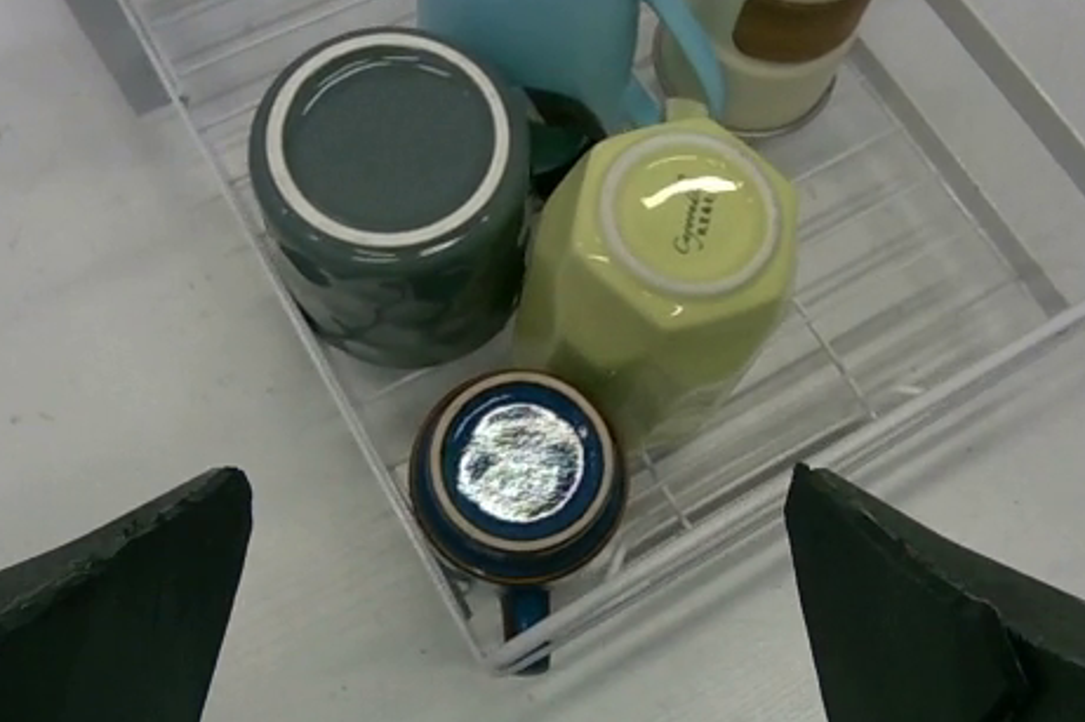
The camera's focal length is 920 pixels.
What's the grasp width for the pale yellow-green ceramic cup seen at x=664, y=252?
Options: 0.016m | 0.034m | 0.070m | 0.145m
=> 0.070m
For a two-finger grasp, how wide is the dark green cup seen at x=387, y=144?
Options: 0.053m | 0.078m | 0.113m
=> 0.078m
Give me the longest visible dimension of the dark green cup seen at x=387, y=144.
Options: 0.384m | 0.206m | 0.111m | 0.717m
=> 0.111m
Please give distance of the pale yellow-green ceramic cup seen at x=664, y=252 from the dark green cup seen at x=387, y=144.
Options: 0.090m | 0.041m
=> 0.090m
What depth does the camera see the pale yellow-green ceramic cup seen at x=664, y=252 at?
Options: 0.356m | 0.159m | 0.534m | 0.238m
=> 0.238m
